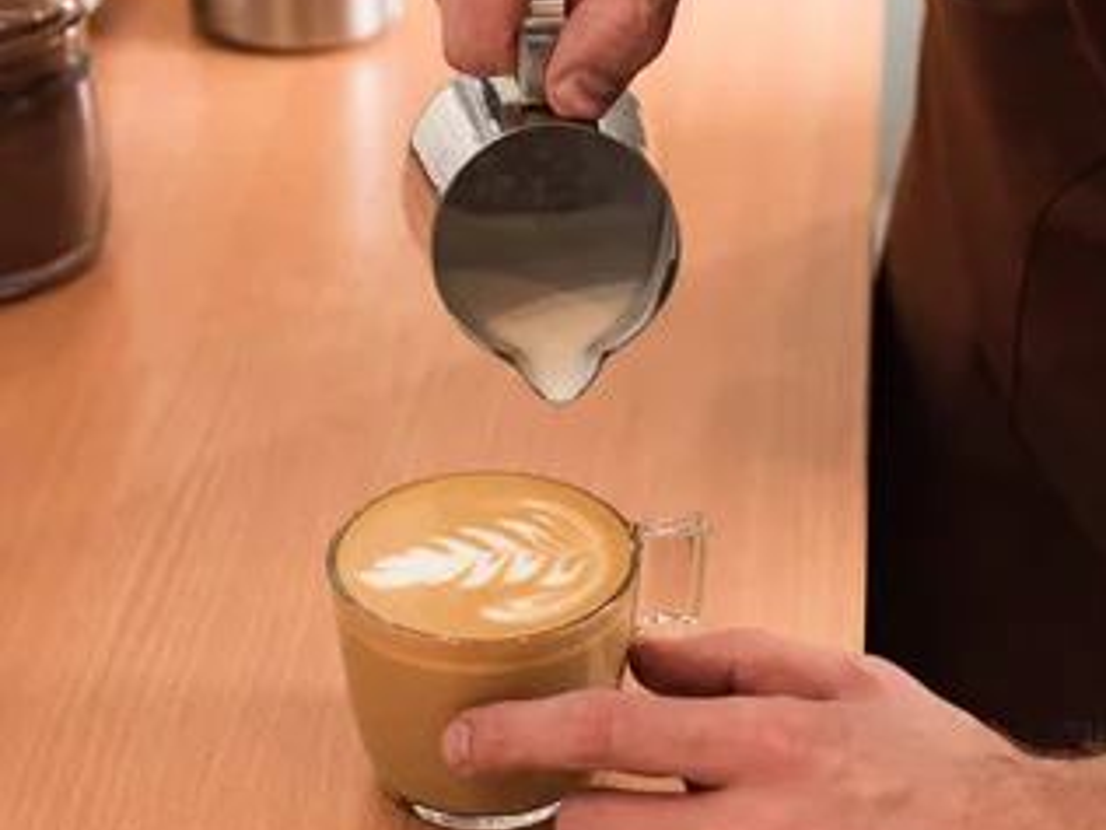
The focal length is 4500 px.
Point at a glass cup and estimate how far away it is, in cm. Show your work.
Pixel: (491, 663)
Endpoints: (365, 751), (694, 516)
Size in pixels = √((694 − 365)² + (751 − 516)²) = 404 px
Actual size ≈ 11.5 cm
Distance = focal length × actual size / size in pixels = 4500 × 11.5 / 404 = 128.1 cm
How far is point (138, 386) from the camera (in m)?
1.523
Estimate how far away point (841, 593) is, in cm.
140.3
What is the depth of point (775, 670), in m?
1.301
